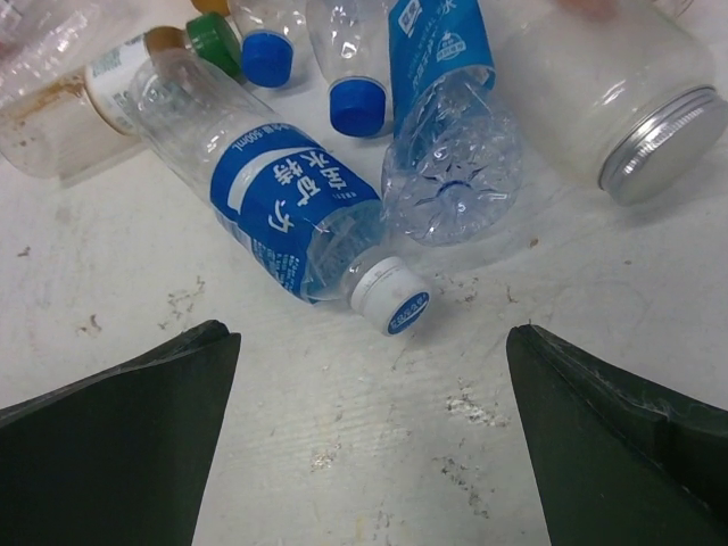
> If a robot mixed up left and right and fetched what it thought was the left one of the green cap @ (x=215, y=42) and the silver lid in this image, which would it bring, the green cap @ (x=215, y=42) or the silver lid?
the silver lid
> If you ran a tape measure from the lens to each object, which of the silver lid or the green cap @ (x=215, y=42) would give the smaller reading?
the silver lid
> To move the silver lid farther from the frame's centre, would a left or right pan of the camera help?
left
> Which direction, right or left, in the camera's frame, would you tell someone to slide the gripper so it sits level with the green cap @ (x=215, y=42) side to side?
left
